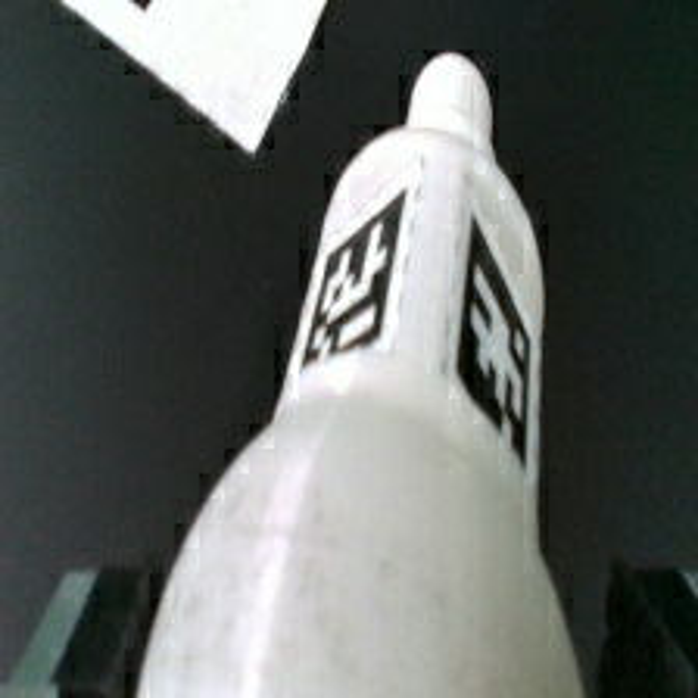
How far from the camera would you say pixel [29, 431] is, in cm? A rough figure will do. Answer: Close to 12 centimetres.
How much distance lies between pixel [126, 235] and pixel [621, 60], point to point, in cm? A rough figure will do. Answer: Estimated: 16 centimetres.
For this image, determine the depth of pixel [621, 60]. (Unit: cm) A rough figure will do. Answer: 16 centimetres or so.
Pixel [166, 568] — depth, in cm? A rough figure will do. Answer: About 11 centimetres from the camera.
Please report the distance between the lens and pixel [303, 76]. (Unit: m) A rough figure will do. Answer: 0.15 metres, roughly.
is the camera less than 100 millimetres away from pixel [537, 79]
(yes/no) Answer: no
